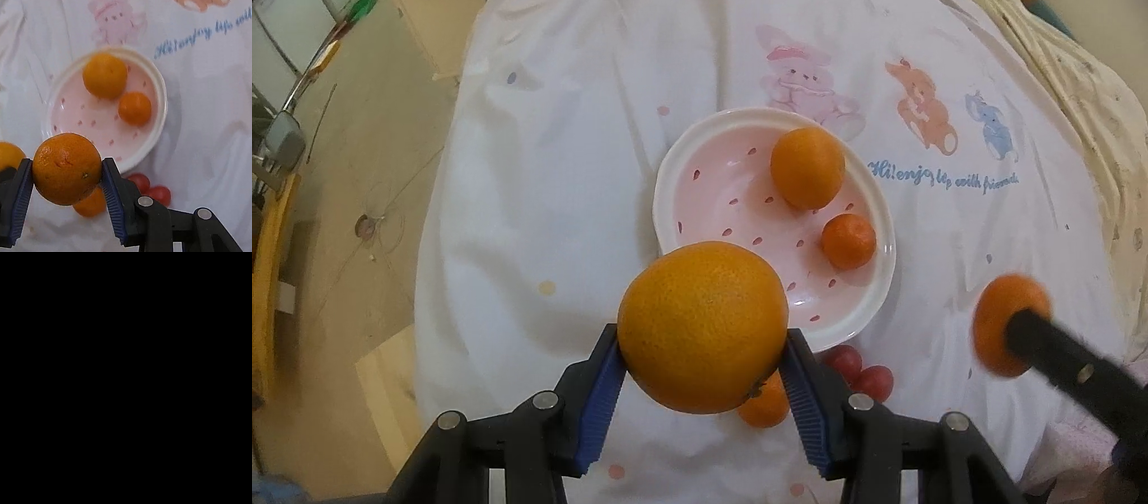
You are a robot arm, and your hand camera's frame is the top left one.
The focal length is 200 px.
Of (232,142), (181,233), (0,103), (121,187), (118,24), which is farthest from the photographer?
(0,103)

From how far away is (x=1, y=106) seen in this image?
1.164 ft

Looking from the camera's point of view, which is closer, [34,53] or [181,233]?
[181,233]

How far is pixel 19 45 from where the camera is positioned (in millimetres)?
399

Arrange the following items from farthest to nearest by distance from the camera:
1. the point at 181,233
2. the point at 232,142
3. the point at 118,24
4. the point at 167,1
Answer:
the point at 118,24, the point at 167,1, the point at 232,142, the point at 181,233

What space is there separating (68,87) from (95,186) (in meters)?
0.242

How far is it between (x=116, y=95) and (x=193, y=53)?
12.3 cm

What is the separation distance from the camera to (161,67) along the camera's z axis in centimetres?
27.3

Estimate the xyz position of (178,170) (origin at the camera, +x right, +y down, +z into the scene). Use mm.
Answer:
(63, 51, 230)

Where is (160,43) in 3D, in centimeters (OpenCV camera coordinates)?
(5.6, -11.8, 28.0)

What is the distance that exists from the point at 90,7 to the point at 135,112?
10.20 inches

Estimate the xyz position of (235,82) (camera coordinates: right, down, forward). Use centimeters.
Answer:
(13.9, -4.8, 22.3)

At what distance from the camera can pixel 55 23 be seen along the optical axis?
0.381 meters

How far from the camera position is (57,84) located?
31.9cm

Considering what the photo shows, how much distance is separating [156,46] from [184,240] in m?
0.262

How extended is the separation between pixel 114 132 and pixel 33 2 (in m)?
0.445

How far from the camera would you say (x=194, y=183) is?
0.217 meters

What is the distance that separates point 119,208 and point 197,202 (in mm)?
161

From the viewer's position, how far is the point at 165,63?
0.888ft

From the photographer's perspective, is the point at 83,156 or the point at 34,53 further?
the point at 34,53

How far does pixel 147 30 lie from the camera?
11.58 inches

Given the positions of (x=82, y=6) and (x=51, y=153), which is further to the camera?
(x=82, y=6)

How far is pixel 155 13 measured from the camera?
294 mm
